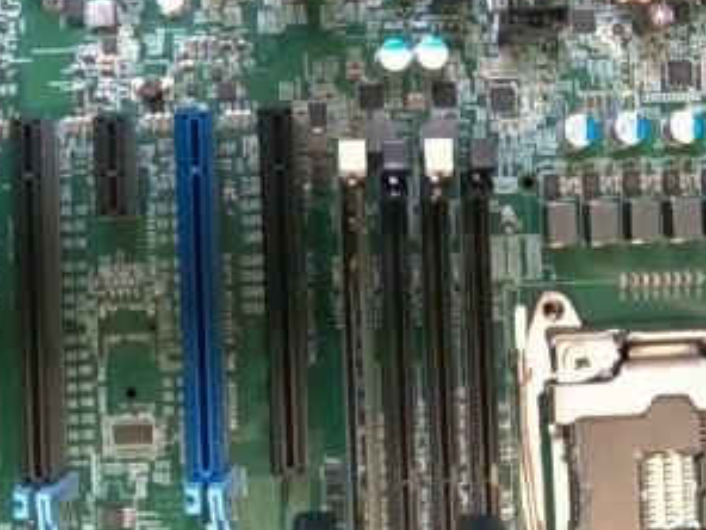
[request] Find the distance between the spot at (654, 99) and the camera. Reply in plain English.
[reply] The spot at (654, 99) is at a depth of 0.239 meters.
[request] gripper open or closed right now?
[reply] It looks open, with a gap between the two dark tips just visible at the bottom edge.
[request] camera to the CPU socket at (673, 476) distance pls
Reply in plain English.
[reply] Along the camera's viewing axis, the CPU socket at (673, 476) is 0.242 meters out.
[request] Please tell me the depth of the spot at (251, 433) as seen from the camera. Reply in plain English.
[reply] The depth of the spot at (251, 433) is 0.239 meters.
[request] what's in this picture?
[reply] A close view of a green computer motherboard with expansion slots, memory slots and part of a CPU socket.
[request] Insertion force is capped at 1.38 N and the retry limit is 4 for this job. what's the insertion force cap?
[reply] 1.38 N
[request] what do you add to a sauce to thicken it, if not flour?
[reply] Cornstarch mixed with cold water
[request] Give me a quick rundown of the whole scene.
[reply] A green circuit board fills the view, with long black and blue expansion slots on the left and memory slots with white and dark latches in the middle. Part of a metal-framed CPU socket is at the lower right, with a row of round capacitors above it. Two dark tips poke in at the bottom edge.
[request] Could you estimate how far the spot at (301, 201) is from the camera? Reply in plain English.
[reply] The distance between the camera and the spot at (301, 201) comes out to 0.235 meters.
